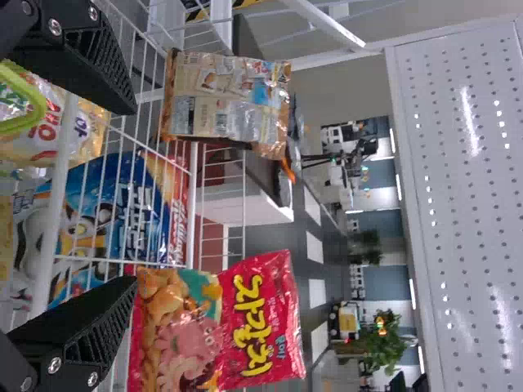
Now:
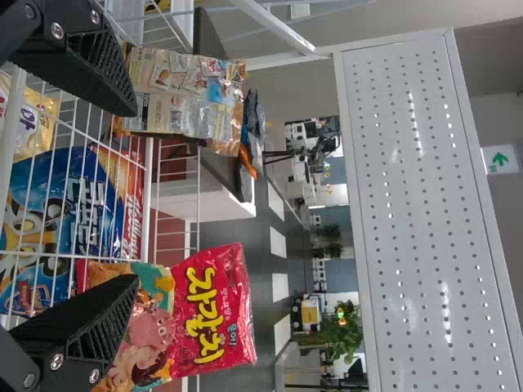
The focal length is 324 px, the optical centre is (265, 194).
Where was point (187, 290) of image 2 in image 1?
[234, 298]
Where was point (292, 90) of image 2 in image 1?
[331, 92]
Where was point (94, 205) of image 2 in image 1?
[142, 210]
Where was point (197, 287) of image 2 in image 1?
[244, 296]
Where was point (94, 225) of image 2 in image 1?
[142, 230]
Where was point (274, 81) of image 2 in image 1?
[313, 84]
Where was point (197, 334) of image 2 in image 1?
[245, 345]
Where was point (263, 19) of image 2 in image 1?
[311, 15]
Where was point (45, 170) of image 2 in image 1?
[97, 175]
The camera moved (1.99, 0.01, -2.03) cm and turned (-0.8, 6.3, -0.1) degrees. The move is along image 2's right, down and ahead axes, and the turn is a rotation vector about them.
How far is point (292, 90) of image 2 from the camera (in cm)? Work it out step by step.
In image 1: (331, 92)
Lens distortion: small
Corrected for the turn = (331, 92) rotated by (0.8, -6.3, 0.1) degrees = (295, 89)
Disparity in x = 295 - 292 = 3 px, too small to triangulate
Depth by eye ≈ 222.2 cm
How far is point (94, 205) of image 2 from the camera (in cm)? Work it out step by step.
In image 1: (142, 210)
Lens distortion: small
Corrected for the turn = (142, 210) rotated by (0.8, -6.3, 0.1) degrees = (99, 206)
Disparity in x = 99 - 94 = 5 px, too small to triangulate
Depth by eye ≈ 49.4 cm
